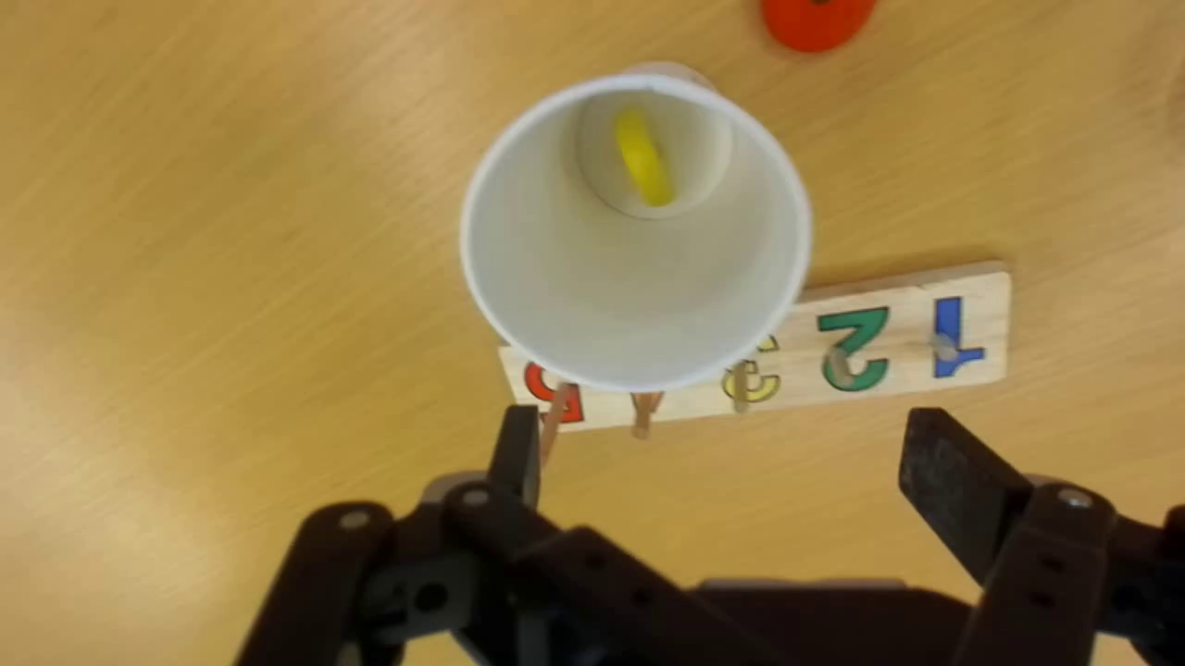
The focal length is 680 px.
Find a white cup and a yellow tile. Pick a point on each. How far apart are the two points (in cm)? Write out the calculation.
White cup: pixel (638, 288), depth ≈ 22.9 cm
Yellow tile: pixel (642, 153), depth ≈ 24.5 cm
Difference across the image ≈ 5.0 cm
Depth difference = 24.5 − 22.9 = 1.6 cm
Total distance = √(difference across the image² + depth difference²) = √(5.0² + 1.6²) = 5.2 cm
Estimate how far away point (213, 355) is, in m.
0.361
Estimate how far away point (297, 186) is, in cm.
30.0
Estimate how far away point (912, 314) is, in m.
0.280
